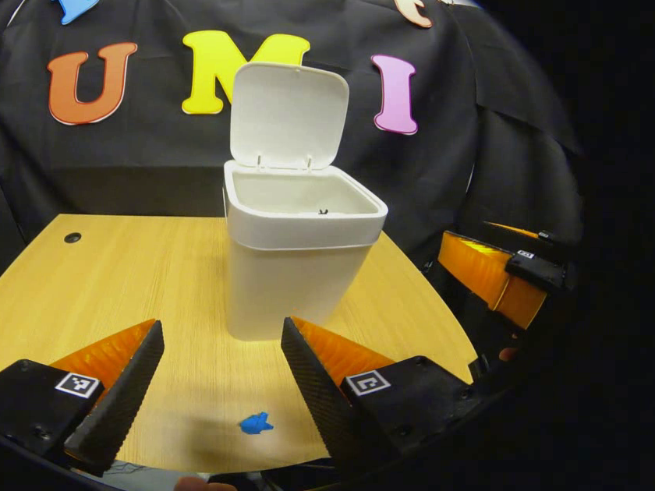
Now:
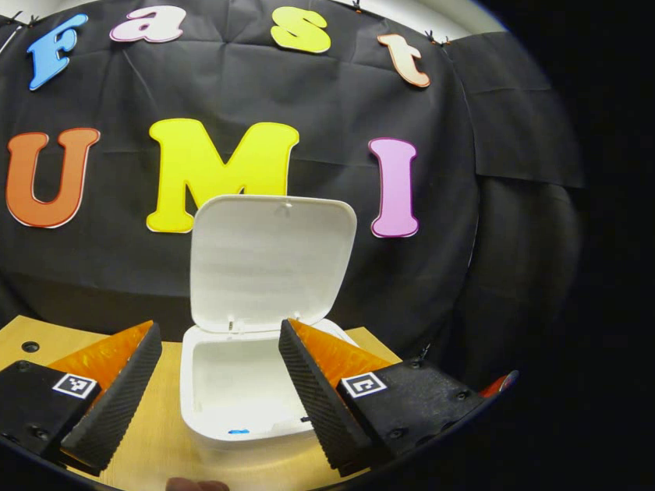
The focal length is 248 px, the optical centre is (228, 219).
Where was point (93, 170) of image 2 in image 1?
[133, 72]
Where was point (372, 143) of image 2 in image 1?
[374, 57]
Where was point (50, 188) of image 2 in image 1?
[93, 91]
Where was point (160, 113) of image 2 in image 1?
[191, 27]
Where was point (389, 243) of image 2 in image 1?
[391, 140]
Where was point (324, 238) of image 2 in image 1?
[327, 98]
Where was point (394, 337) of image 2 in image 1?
[400, 234]
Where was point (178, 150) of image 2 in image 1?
[208, 52]
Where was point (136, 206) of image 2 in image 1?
[173, 95]
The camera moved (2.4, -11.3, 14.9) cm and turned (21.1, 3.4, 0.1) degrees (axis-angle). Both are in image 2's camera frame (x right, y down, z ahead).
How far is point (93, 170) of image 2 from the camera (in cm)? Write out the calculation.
In image 1: (133, 72)
Lens distortion: too large to triangulate
Depth by eye ≈ 55.6 cm
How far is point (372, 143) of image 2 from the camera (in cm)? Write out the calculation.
In image 1: (374, 57)
Lens distortion: too large to triangulate
Depth by eye ≈ 58.9 cm
